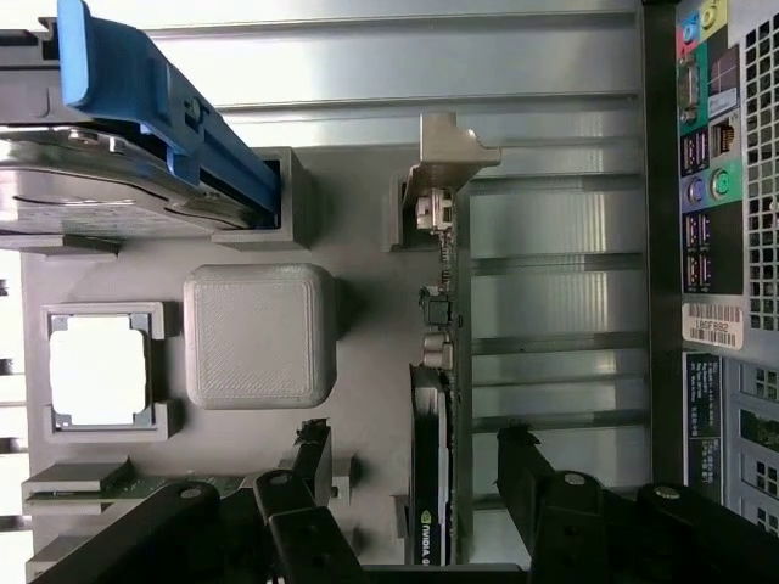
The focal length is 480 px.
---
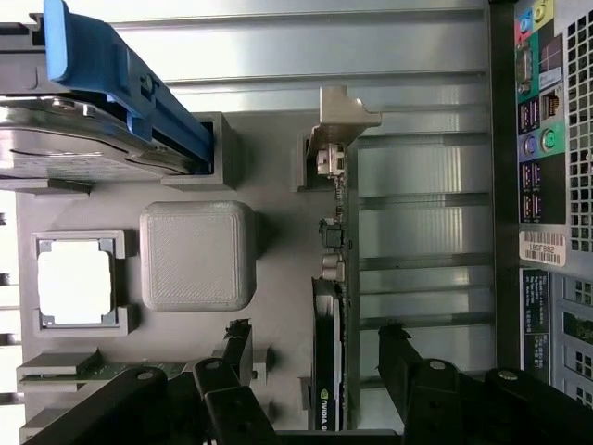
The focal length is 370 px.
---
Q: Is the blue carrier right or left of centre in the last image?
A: left
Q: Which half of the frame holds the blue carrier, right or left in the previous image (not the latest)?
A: left
